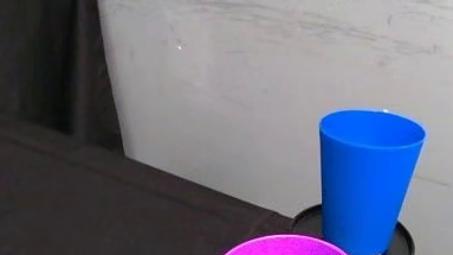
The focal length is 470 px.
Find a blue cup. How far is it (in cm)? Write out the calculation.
Location: (370, 151)
Edge pixels: (322, 184), (408, 184)
Size in the image = 408 - 322 = 86 px
True size ~ 5.1 cm
Distance = focal length * true size / size in the image = 470 * 5.1 / 86 = 27.9 cm
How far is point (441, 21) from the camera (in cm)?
60.5
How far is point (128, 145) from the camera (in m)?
1.092
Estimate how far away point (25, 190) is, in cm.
54.4
